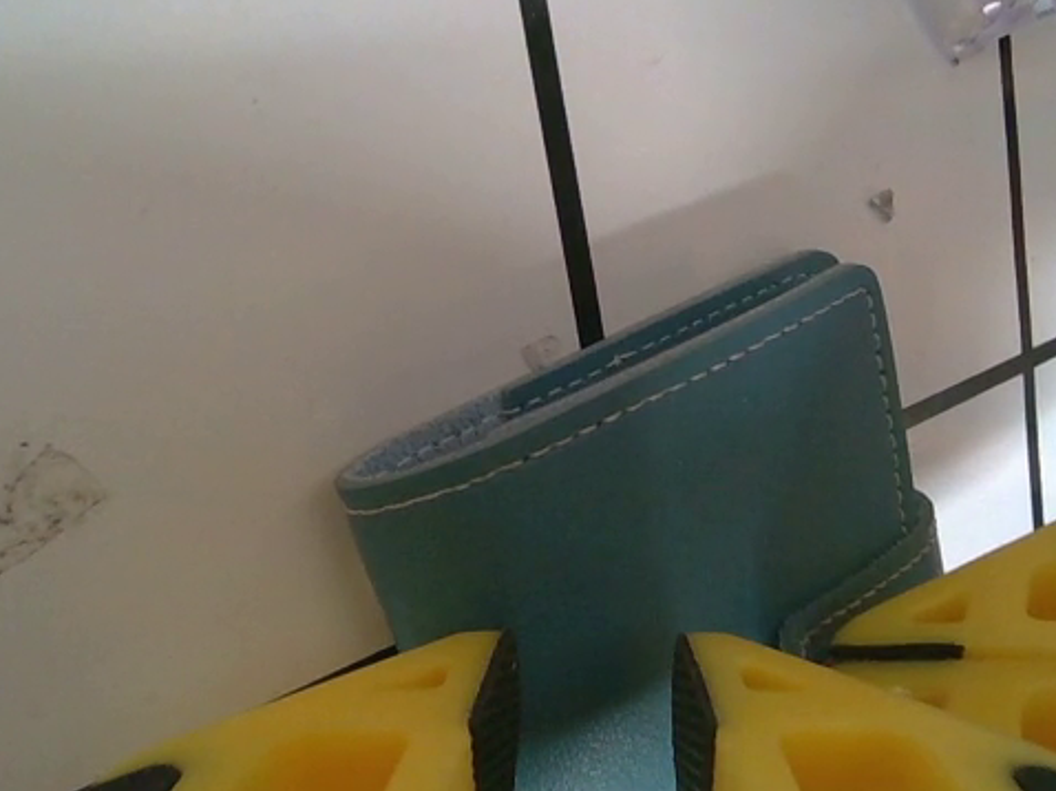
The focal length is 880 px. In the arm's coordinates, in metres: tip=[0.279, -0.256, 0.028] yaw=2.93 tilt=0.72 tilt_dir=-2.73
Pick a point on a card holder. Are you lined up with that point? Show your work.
Card holder: at (655, 482)
Going straight down, the gripper lands at: (579, 662)
Offset right in the image ≈ 0.009 m
Offset up in the image ≈ 0.019 m
Image right, in the arm's axes = (cos(yaw), sin(yaw)) = (cos(2.93), sin(2.93)) = (-0.978, 0.210)
Image up, in the arm's axes = (-sin(yaw), cos(yaw)) = (-0.210, -0.978)
Move = offset right × image right + offset up × image up = 0.009 × (-0.978, 0.210) + 0.019 × (-0.210, -0.978) = (-0.013, -0.017) m
New position = tip + move = (0.279, -0.256) + (-0.013, -0.017) = (0.266, -0.273) m
Distance to move = √((-0.013)² + (-0.017)²) = 0.021 m
Lined up (within 0.02 m)? 0.021 ≥ 0.02, so no
